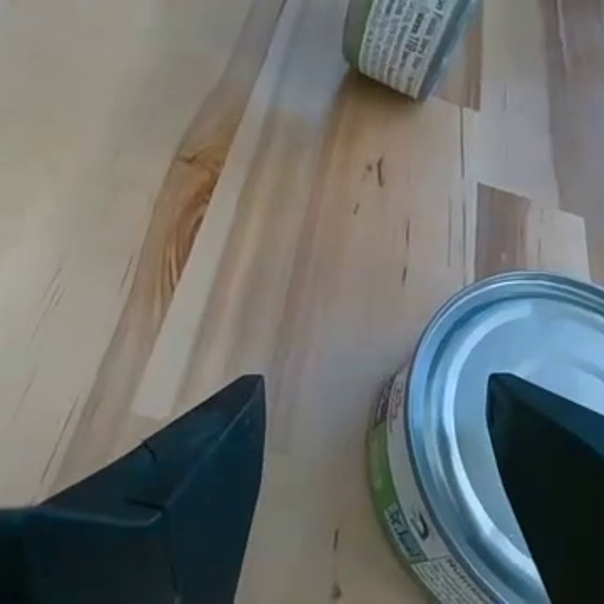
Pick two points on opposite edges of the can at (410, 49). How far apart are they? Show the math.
True span ≈ 4.0 cm
Edges: (343, 49), (453, 49)
Span in the image = 453 - 343 = 110 px
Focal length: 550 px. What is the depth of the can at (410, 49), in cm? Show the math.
Depth = focal length · true span / span in the image = 550 · 4.0 / 110 = 20.0 cm
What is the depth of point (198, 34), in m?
0.205
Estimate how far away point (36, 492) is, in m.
0.118
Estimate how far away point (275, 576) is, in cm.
12.2
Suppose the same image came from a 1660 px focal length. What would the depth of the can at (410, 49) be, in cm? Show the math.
Depth = focal length · true span / span in the image = 1660 · 4.0 / 110 = 60.4 cm
